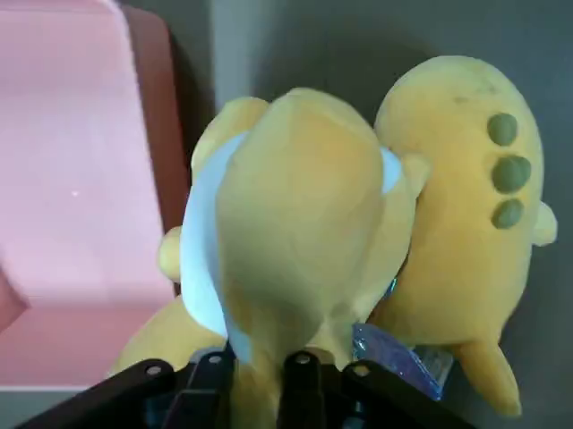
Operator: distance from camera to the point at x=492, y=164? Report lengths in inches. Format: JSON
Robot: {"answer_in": 7.9}
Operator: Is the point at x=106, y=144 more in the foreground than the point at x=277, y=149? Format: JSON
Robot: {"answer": false}
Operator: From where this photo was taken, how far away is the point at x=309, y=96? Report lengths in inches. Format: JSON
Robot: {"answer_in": 4.3}
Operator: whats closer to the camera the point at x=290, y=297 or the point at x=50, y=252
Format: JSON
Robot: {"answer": "point at x=290, y=297"}
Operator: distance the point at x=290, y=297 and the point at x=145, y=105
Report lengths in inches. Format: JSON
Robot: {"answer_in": 6.1}
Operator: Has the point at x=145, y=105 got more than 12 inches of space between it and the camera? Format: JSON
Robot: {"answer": false}
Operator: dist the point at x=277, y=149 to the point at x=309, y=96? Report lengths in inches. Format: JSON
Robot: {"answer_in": 0.9}
